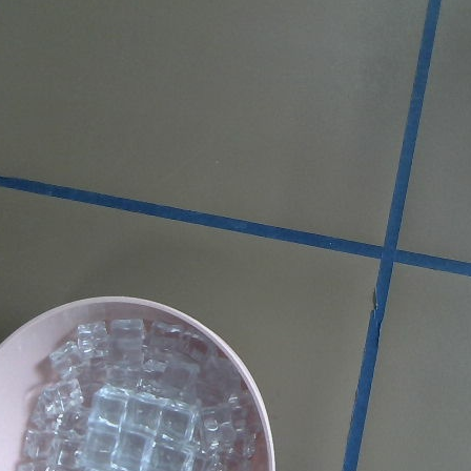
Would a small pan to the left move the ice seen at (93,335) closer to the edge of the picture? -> no
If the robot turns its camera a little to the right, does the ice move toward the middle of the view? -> no
